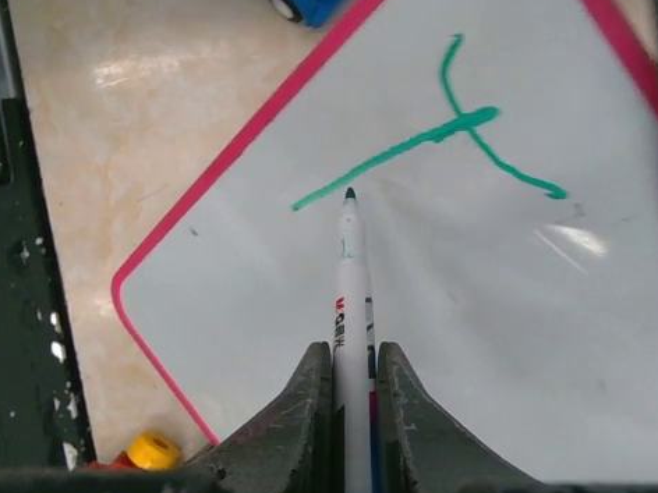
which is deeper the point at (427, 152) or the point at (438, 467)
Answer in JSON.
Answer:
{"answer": "point at (427, 152)"}
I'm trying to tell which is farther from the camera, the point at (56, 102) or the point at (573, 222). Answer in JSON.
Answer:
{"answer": "point at (56, 102)"}
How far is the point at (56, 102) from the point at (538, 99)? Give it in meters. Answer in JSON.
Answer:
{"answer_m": 0.299}
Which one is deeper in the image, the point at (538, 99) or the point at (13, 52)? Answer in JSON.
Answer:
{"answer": "point at (13, 52)"}
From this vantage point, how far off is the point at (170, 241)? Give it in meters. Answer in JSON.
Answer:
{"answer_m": 0.275}
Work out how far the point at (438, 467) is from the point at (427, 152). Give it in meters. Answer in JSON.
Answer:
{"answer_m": 0.122}
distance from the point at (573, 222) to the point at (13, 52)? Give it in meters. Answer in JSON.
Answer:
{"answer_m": 0.335}
